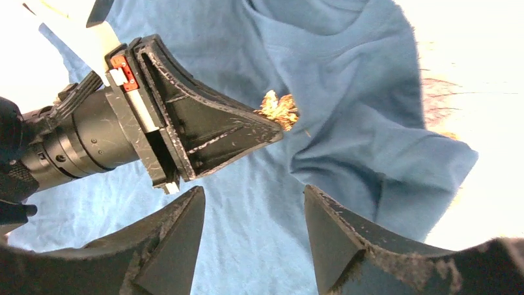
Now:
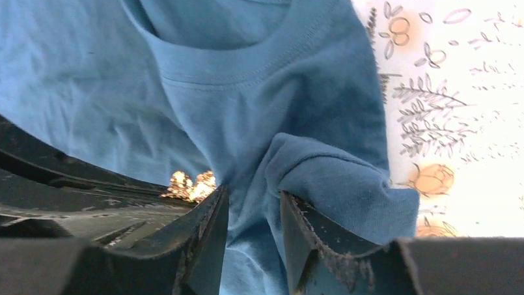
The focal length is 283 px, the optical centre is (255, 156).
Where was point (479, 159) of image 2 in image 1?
[479, 130]
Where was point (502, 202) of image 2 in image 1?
[493, 161]
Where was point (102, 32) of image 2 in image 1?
[210, 22]
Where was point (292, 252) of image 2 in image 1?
on the gripper
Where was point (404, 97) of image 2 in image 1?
[431, 85]
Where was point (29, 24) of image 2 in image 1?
[150, 11]
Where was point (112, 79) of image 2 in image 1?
[211, 56]
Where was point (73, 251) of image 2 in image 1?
on the gripper
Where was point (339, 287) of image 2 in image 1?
on the gripper
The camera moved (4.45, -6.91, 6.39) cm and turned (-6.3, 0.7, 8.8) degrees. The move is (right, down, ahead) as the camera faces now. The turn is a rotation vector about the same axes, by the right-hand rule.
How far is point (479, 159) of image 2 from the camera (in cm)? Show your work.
In image 1: (479, 130)
Lens distortion: small
Corrected for the turn = (479, 130) rotated by (6.3, -0.7, -8.8) degrees = (469, 64)
Parallax in y = 64 - 159 = -95 px
Pixels from centre = 64 - 156 = -92 px
Depth = (focal length * move down - pixels from centre * move ahead) / parallax = (283 * (-6.91) - (-92) * 6.39) / (-95) = (-1955.53 - (-587.88)) / (-95) = -1367.65 / (-95) = 14.4 cm
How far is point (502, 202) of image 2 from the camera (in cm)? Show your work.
In image 1: (493, 161)
Lens distortion: small
Corrected for the turn = (493, 161) rotated by (6.3, -0.7, -8.8) degrees = (485, 94)
Parallax in y = 94 - 202 = -108 px
Pixels from centre = 94 - 156 = -62 px
Depth = (focal length * move down - pixels from centre * move ahead) / parallax = (283 * (-6.91) - (-62) * 6.39) / (-108) = (-1955.53 - (-396.18)) / (-108) = -1559.35 / (-108) = 14.4 cm
